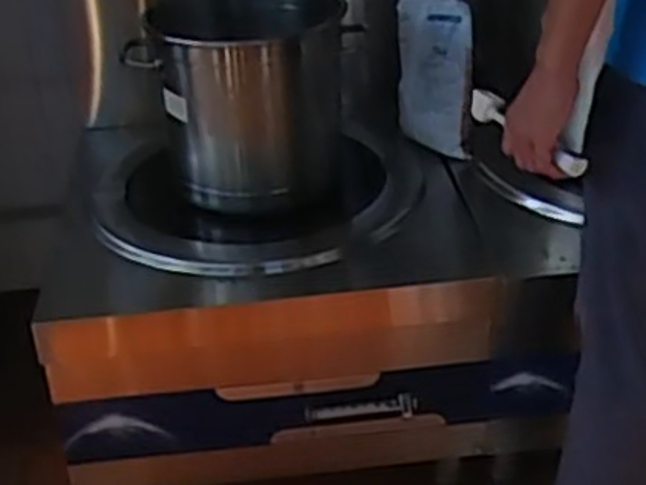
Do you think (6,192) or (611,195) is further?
(6,192)

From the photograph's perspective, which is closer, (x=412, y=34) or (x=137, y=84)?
(x=412, y=34)

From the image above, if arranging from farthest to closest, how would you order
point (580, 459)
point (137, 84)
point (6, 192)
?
1. point (6, 192)
2. point (137, 84)
3. point (580, 459)

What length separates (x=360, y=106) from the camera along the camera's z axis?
64.20 inches

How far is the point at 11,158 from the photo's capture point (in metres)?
2.174

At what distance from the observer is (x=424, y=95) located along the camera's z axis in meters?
1.598

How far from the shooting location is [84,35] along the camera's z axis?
2.015 metres

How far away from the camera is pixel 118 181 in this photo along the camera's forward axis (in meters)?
1.589

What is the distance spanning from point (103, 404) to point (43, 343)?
0.485ft

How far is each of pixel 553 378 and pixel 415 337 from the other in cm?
22.9

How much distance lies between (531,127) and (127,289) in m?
1.511

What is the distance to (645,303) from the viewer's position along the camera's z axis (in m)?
1.216

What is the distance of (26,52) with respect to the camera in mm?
1995

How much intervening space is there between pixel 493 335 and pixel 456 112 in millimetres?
394

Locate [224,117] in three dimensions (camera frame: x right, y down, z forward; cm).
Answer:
(-14.1, -17.9, 137.1)

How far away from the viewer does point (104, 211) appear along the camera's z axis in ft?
4.986

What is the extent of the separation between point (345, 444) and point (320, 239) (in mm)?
317

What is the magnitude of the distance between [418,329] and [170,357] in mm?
348

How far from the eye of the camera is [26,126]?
2.132 metres

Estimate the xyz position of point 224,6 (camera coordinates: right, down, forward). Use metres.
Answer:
(-0.160, -0.382, 1.547)

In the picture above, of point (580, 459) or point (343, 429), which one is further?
point (343, 429)

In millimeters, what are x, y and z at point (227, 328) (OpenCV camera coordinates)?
(-132, 117, 1335)

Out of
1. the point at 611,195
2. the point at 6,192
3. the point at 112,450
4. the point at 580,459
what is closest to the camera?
the point at 611,195
